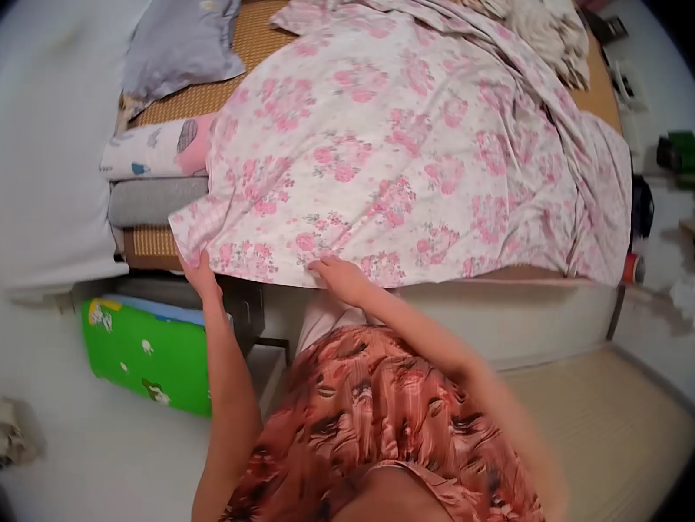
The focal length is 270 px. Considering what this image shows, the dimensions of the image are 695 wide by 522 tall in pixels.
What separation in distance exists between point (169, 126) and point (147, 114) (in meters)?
0.25

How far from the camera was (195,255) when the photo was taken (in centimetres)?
48.8

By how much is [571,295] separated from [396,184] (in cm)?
148.9

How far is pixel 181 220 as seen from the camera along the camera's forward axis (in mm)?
467

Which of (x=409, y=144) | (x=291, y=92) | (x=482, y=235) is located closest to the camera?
(x=291, y=92)

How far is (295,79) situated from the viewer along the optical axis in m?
0.50

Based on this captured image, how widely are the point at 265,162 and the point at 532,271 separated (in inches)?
33.03

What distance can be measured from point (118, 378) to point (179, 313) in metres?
0.36

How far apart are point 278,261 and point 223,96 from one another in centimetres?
53.4

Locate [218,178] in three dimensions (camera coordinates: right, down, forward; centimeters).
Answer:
(-25.3, -16.5, 46.7)

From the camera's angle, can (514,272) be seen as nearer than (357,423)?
No

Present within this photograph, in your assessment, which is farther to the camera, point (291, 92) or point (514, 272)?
point (514, 272)

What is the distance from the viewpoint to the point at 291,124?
532 mm

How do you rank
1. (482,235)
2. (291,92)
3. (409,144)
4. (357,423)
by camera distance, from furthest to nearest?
(482,235)
(409,144)
(291,92)
(357,423)

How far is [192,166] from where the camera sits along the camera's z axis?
560 millimetres

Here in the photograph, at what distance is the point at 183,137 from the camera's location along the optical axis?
1.702 ft

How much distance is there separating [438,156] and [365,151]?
0.22m

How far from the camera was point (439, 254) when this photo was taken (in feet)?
2.31

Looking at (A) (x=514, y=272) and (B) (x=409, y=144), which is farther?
(A) (x=514, y=272)

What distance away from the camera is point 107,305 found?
22.50 inches

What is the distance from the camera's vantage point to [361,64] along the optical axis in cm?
50.6

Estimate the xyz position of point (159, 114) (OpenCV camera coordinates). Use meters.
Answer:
(-0.601, -0.484, 0.610)

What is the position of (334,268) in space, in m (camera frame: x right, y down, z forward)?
(-0.022, 0.013, 0.481)
